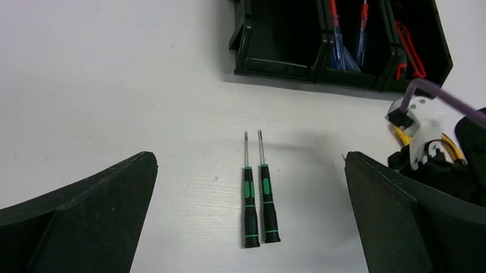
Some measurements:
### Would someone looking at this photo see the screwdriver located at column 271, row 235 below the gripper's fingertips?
Yes.

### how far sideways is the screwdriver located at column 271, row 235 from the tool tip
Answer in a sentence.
The left/right gap between the gripper fingers and the screwdriver located at column 271, row 235 measures 0.7 inches right.

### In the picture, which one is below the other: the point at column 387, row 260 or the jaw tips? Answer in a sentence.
The point at column 387, row 260 appears below the jaw tips in the picture.

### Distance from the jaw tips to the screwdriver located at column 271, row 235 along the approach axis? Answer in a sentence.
Measured along the approach axis, the fingertips are short of the screwdriver located at column 271, row 235 by 2.2 inches.

